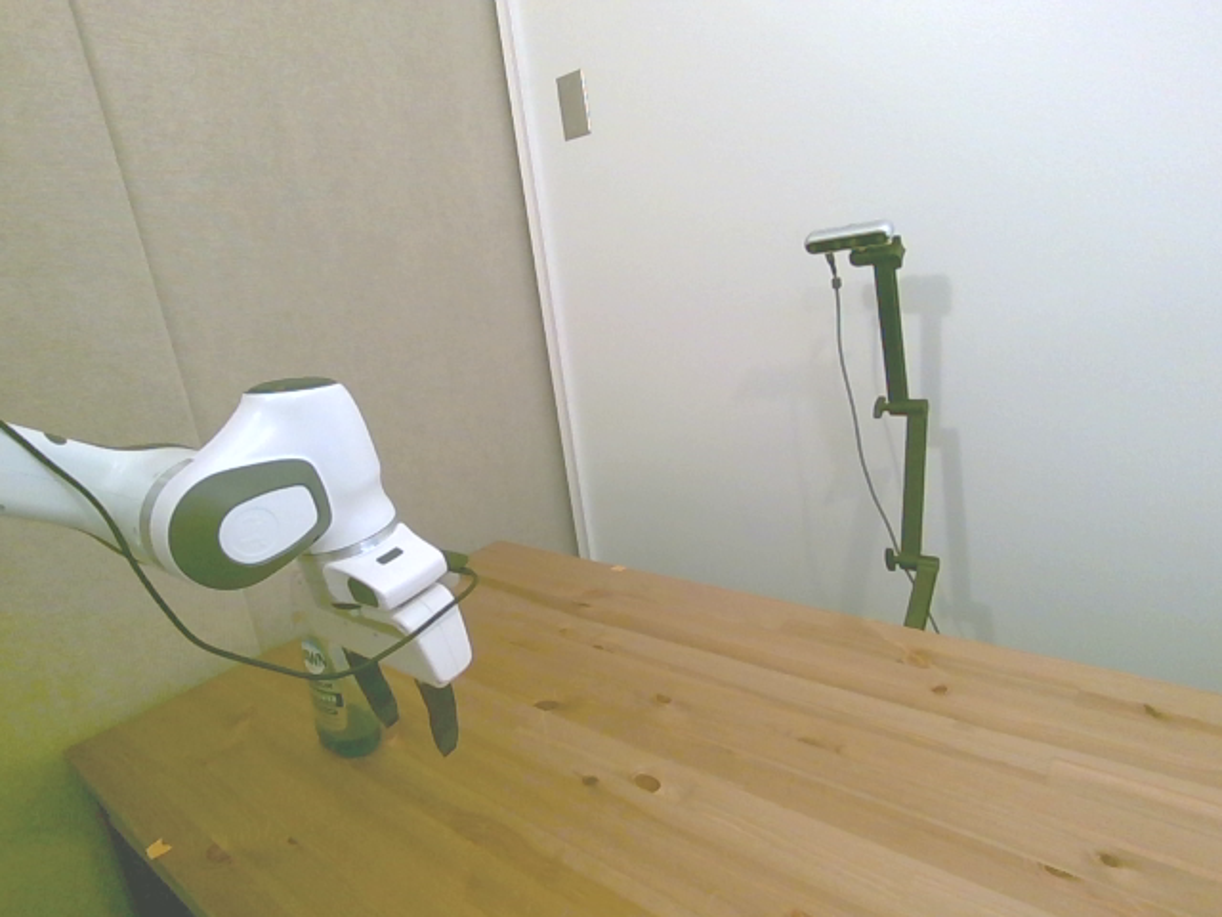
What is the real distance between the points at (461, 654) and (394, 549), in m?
0.10
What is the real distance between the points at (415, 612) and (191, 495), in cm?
17.9
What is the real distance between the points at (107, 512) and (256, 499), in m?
0.14
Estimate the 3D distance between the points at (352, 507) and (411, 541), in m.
0.06
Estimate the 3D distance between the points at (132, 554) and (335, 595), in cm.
14.7
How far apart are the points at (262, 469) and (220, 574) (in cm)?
7.6
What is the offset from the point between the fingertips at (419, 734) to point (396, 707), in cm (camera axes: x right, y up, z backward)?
-2.9, 1.7, -2.5
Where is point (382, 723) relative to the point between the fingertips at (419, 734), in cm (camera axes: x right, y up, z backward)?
-3.9, 0.5, -1.6
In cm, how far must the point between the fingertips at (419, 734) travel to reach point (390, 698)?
4.7
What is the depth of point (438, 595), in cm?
60.4
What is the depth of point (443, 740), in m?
0.67
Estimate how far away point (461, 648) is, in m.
0.61
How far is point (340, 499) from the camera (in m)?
0.58
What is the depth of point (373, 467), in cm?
60.6
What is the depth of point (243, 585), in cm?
53.0
